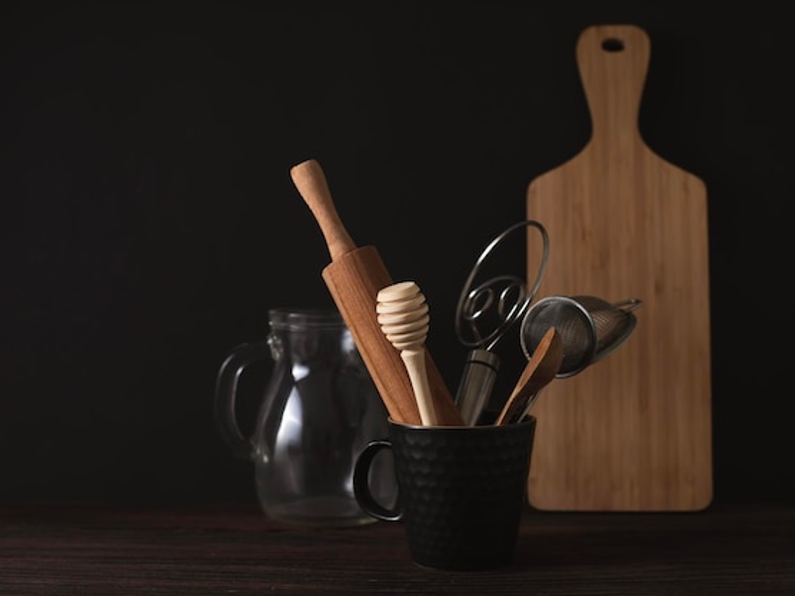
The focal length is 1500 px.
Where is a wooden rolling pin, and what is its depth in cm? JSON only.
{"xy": [361, 306], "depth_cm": 105.0}
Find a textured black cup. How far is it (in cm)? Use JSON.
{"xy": [455, 490], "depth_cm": 101.1}
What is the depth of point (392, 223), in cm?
125.3
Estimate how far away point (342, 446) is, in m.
1.157
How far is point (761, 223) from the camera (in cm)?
123.2
